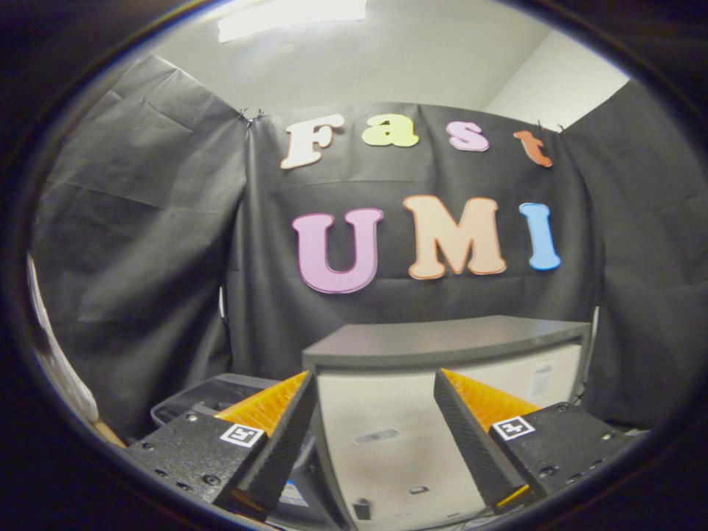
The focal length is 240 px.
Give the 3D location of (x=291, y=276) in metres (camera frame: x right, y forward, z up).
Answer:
(-0.139, 0.525, -0.026)

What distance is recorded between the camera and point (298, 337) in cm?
50.1

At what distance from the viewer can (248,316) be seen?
1.707 feet

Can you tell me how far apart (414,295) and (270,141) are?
24.48 inches

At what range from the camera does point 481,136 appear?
1.654ft

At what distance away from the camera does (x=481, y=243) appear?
0.474 meters

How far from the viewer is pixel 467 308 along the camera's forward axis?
0.454 metres

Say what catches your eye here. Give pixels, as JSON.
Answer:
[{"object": "washing machine", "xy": [445, 346]}]

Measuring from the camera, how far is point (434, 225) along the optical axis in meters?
0.490

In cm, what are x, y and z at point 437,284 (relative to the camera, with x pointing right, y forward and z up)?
(17.2, 47.6, -4.4)

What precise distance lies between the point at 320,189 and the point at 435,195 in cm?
26.2

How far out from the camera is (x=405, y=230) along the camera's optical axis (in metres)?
0.496

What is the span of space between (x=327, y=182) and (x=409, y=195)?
0.193m

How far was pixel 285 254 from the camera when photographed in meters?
0.531

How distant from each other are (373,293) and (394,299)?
0.153ft
